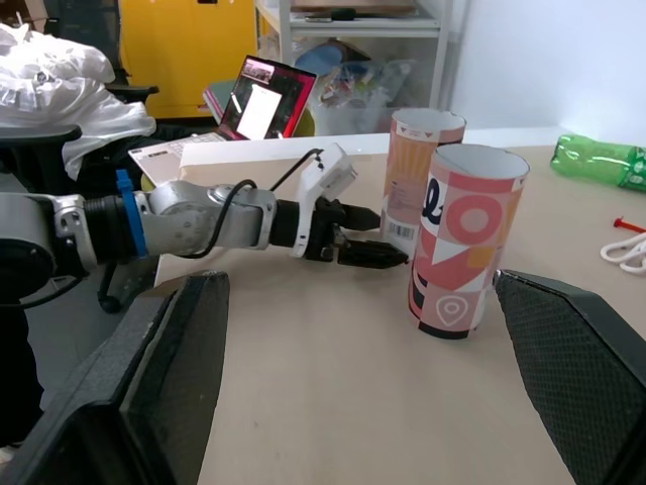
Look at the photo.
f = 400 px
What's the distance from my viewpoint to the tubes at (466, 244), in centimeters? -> The tubes at (466, 244) sits about 29.1 centimeters away.
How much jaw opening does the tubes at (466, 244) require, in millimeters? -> 64 millimeters wide.
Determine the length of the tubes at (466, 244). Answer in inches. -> Somewhere around 6.3 inches.
